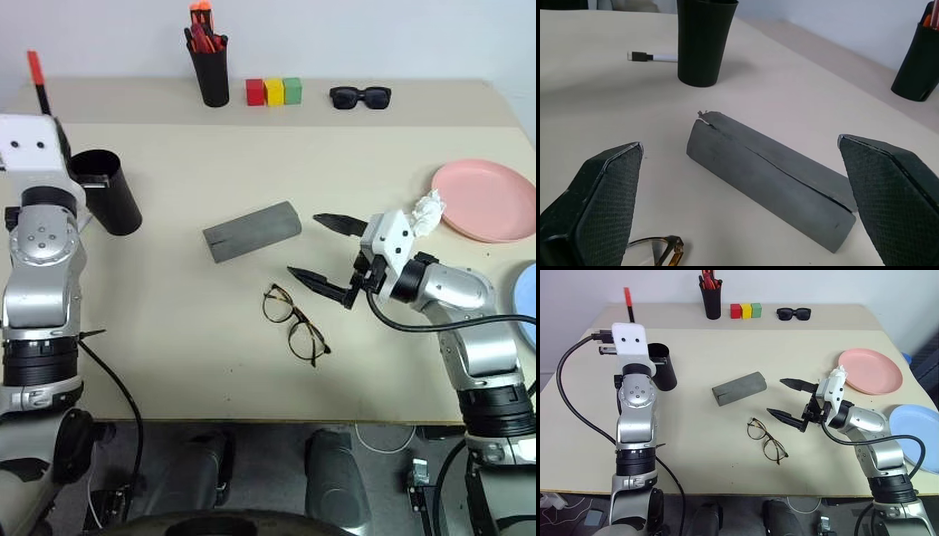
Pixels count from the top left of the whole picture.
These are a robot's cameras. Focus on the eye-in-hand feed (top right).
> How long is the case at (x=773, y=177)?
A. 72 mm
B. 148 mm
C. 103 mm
B. 148 mm
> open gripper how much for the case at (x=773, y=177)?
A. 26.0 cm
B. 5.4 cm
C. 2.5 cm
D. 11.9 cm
B. 5.4 cm
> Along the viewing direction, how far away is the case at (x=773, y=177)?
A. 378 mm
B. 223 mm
B. 223 mm
